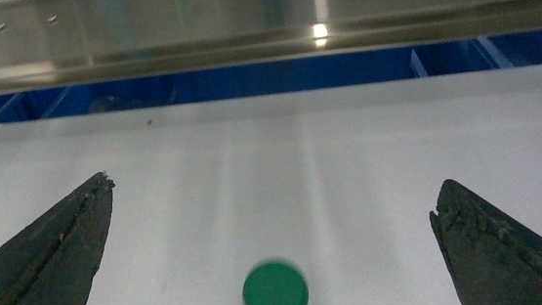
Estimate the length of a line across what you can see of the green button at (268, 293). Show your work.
Real size ≈ 3.6 cm
Opposite edges: (242, 293), (308, 293)
Size in the image = 308 − 242 = 66 px
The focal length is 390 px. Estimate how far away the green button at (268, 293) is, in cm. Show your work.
Distance from the camera = focal length × real size / size in the image = 390 × 3.6 / 66 = 21.3 cm
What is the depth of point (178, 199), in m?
0.362
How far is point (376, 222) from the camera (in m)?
0.313
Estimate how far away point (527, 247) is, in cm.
7.1
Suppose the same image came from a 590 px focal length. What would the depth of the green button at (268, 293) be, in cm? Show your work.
Distance from the camera = focal length × real size / size in the image = 590 × 3.6 / 66 = 32.2 cm
